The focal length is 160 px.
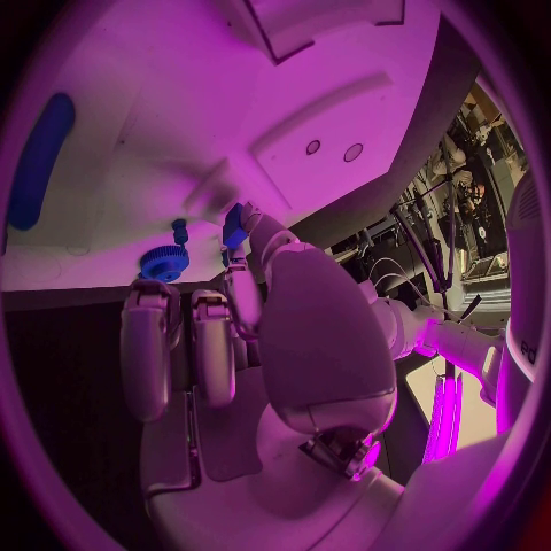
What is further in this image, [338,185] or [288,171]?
[338,185]

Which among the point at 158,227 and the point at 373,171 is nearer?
the point at 158,227

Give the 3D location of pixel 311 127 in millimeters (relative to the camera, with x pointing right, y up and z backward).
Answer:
(27, 79, -84)

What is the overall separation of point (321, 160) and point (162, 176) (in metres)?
0.125

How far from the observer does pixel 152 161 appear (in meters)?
0.065

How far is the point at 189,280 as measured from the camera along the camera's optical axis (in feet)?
0.917

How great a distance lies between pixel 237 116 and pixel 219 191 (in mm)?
49

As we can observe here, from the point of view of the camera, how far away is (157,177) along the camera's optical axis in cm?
7.6

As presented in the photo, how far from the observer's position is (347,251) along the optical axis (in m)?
1.485

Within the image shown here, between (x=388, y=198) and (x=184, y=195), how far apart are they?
0.438m

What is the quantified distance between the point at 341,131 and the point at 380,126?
0.152 ft

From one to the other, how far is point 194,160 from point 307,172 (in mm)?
95

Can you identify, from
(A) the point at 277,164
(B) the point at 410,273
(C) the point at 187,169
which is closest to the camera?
(C) the point at 187,169

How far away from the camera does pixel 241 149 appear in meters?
0.091

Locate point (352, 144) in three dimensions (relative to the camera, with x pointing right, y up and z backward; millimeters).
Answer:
(71, 92, -106)

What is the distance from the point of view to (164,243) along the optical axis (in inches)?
5.52

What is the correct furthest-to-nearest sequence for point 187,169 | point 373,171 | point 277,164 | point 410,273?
1. point 410,273
2. point 373,171
3. point 277,164
4. point 187,169

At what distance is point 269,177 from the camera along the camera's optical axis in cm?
12.0

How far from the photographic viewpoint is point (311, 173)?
5.14 inches

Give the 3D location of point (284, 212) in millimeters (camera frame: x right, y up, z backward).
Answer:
(15, 63, -188)

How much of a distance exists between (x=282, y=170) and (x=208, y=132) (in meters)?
0.063

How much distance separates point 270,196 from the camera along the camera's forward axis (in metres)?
0.147

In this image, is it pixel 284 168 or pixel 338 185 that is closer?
pixel 284 168
